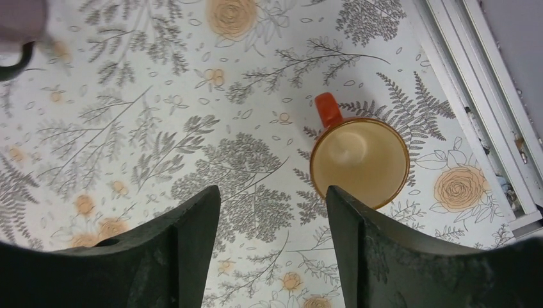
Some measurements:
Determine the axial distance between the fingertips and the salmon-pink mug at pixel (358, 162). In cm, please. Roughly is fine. Around 6 centimeters
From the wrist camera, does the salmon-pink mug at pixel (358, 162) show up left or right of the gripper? Right
